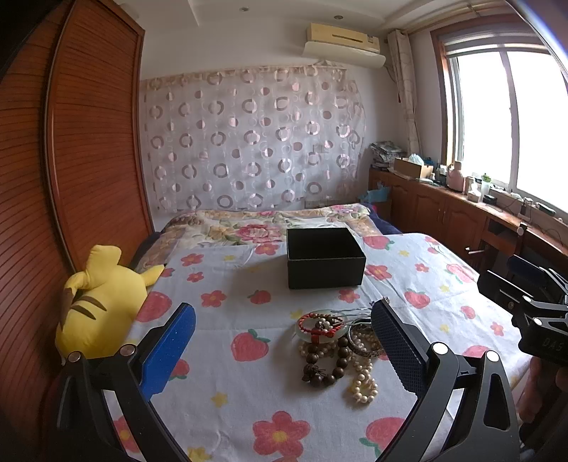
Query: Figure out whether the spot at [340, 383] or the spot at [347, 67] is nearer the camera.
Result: the spot at [340, 383]
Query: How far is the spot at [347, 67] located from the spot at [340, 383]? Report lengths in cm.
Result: 260 centimetres
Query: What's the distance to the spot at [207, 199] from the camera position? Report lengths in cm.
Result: 212 centimetres
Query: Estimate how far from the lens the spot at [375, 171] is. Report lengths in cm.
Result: 212 centimetres
